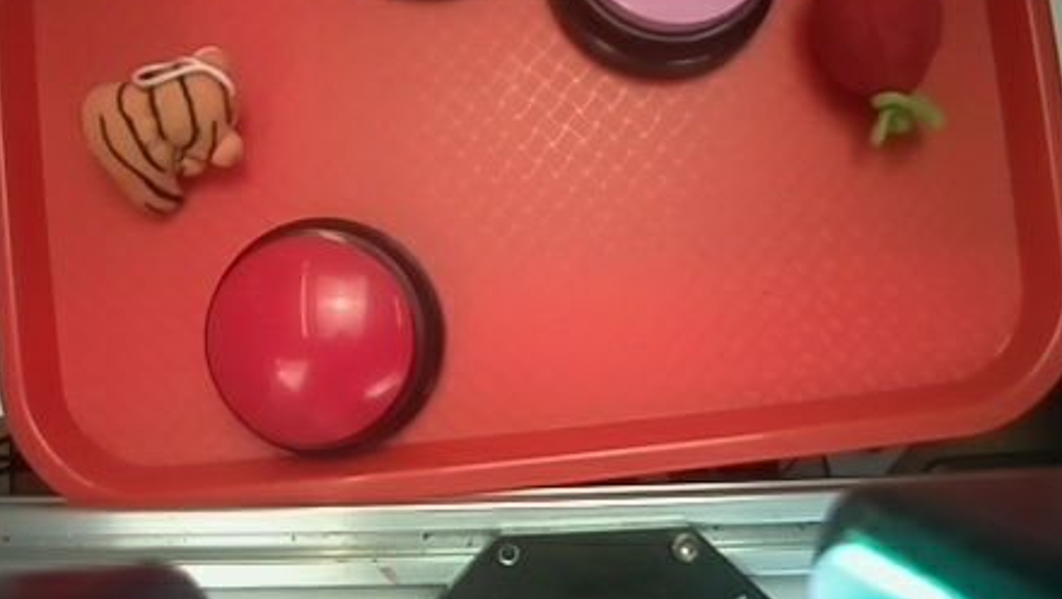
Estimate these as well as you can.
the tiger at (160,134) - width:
54 millimetres
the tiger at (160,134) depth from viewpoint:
274 millimetres
